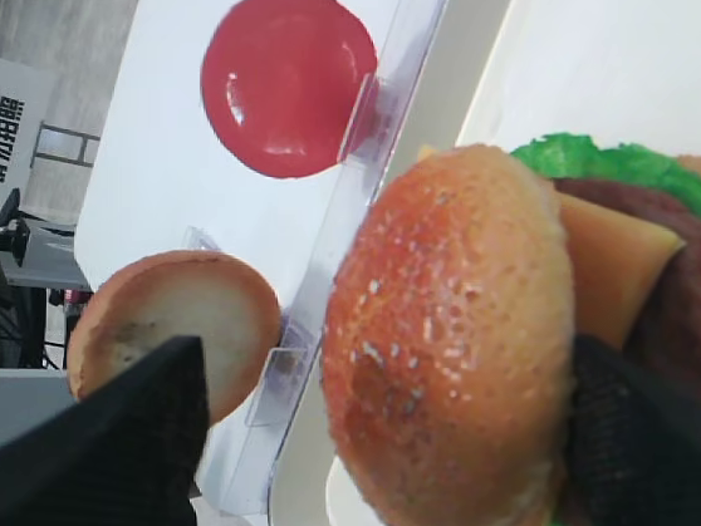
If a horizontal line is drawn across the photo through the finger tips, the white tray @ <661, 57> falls above it.
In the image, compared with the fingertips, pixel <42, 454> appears lower.
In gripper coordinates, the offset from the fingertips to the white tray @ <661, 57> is 0.088 meters right, 0.053 meters up and 0.097 meters forward.
